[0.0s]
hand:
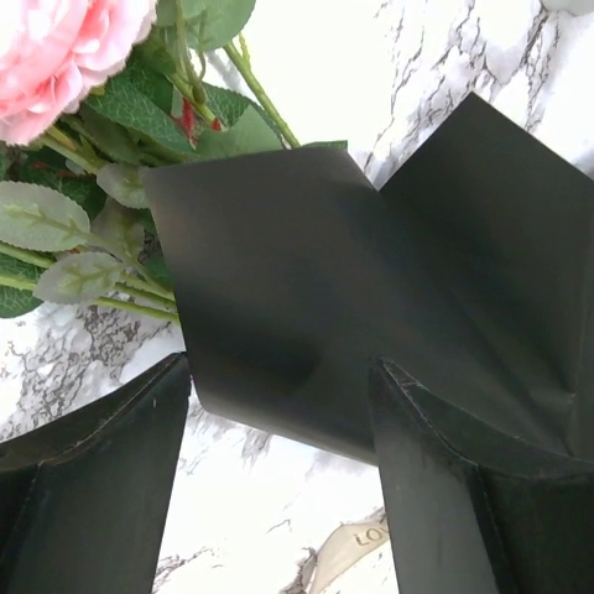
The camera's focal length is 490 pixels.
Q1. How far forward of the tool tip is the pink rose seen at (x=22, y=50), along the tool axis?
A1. Approximately 0.047 metres.

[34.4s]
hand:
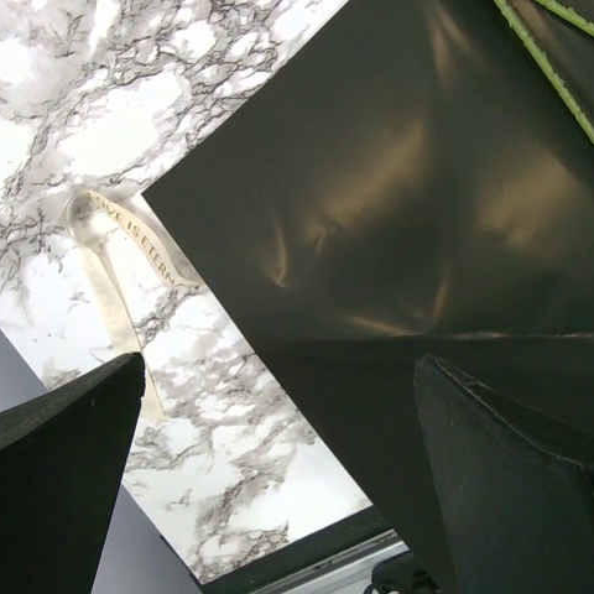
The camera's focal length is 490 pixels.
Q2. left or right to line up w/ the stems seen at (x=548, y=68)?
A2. Right.

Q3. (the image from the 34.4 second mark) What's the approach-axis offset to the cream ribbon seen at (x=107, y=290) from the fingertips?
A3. Approximately 0.179 metres.

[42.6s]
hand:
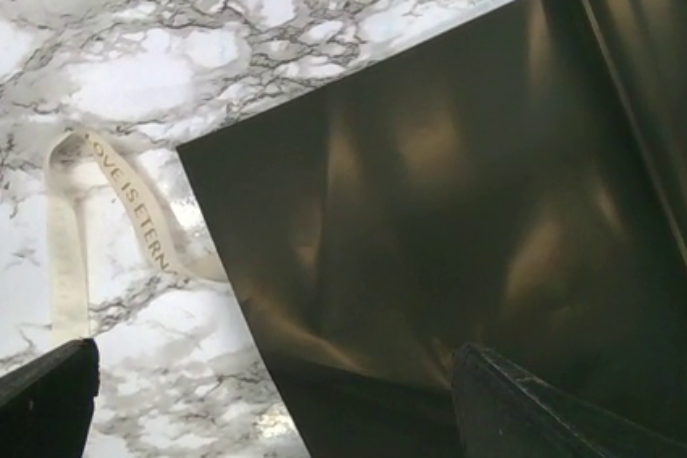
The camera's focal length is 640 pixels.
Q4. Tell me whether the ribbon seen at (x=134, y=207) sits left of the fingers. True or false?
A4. True.

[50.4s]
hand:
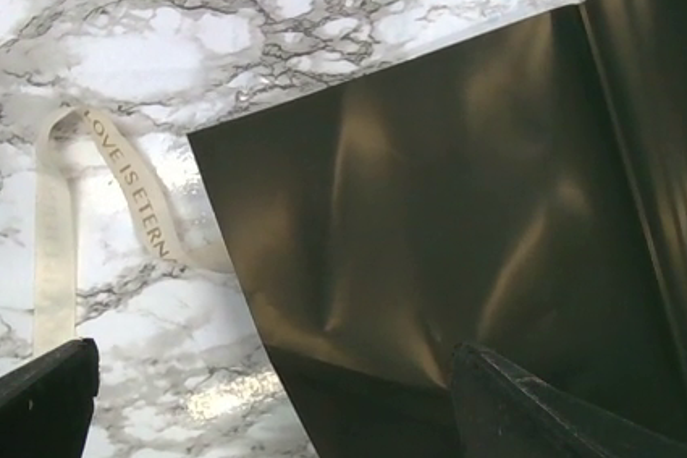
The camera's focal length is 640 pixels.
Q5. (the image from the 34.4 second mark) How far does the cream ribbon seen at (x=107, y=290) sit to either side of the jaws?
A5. 0.149 metres to the left.

